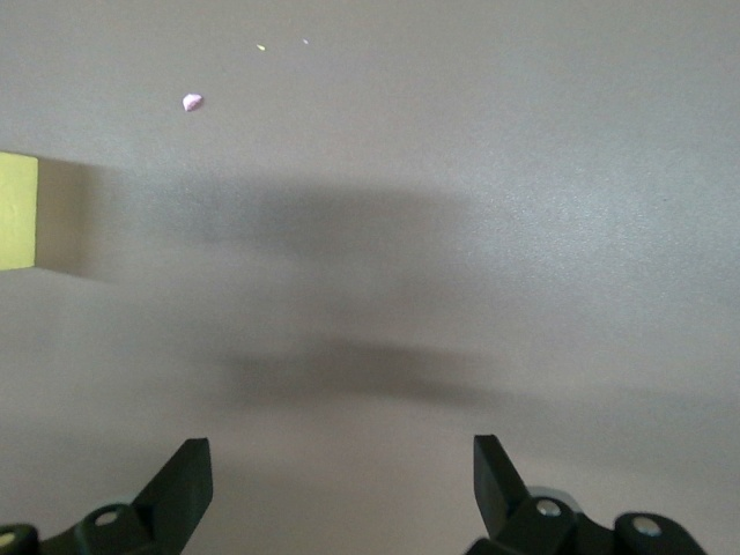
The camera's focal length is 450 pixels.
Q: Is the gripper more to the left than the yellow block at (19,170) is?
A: no
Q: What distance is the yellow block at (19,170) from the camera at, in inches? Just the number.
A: 9.6
